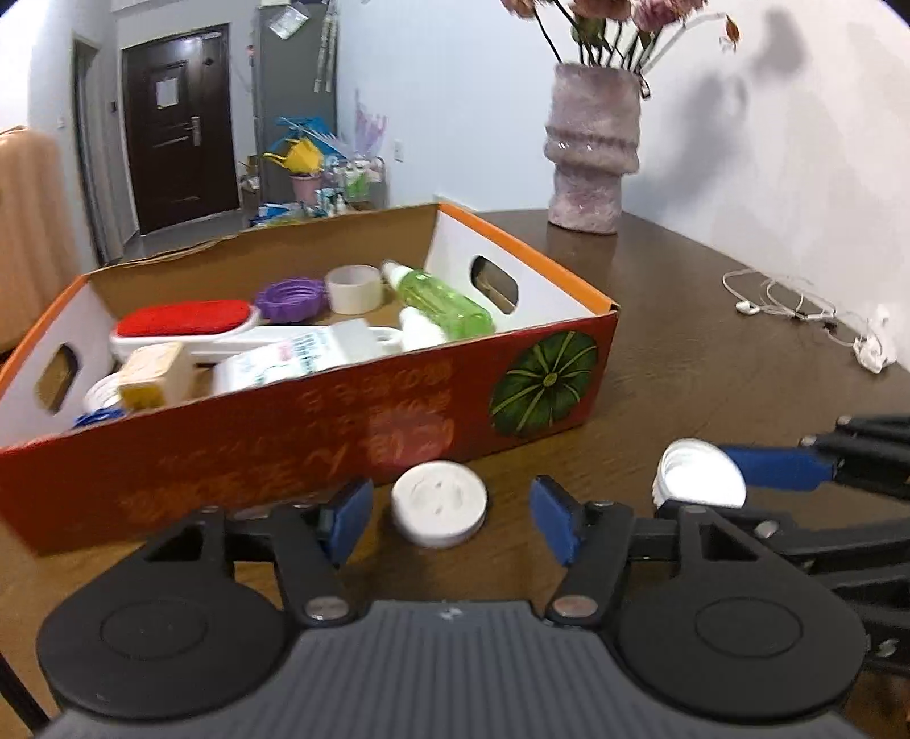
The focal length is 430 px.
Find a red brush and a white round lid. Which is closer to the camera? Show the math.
Red brush: pixel (194, 316), depth ~ 25.9 cm
White round lid: pixel (437, 498), depth ~ 17.3 cm
Depths: 17.3 < 25.9
Answer: white round lid
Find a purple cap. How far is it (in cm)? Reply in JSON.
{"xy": [289, 301], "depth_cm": 30.1}
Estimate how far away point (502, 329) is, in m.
0.278
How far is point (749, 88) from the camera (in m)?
0.399
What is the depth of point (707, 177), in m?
0.538
